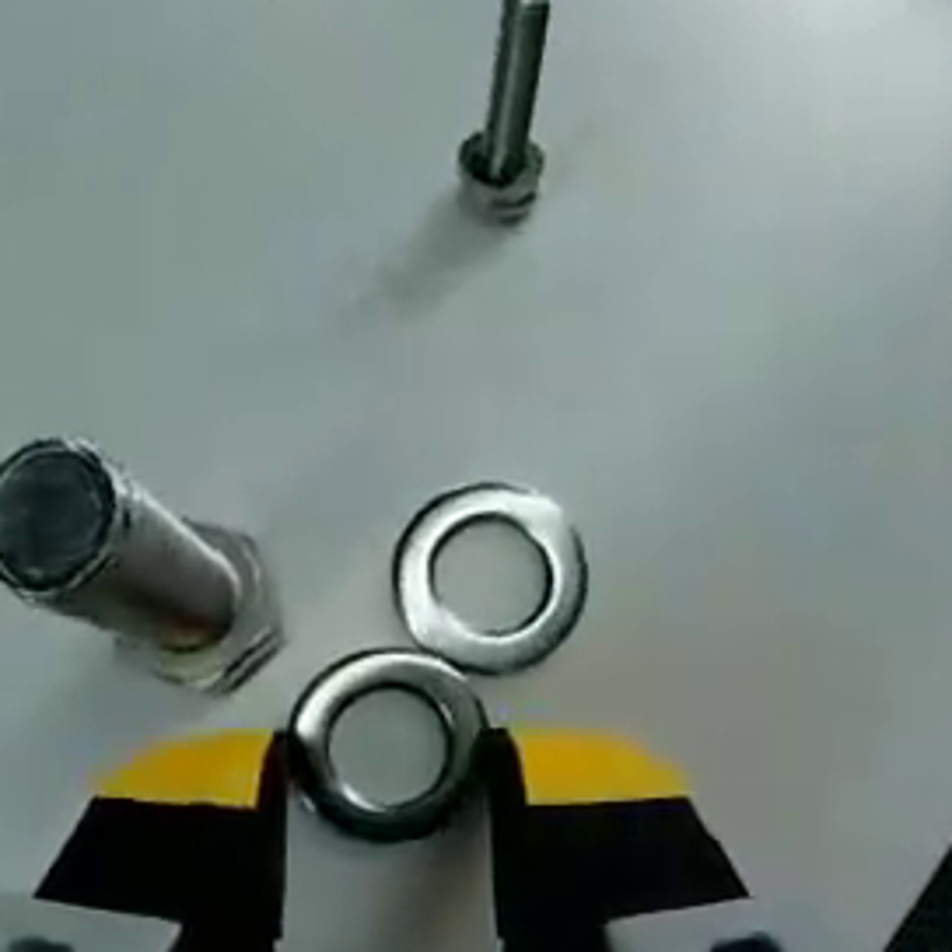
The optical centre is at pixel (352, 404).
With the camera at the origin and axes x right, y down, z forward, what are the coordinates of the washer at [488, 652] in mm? 20, 45, 130
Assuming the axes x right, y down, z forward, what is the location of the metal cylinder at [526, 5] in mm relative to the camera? 27, -72, 118
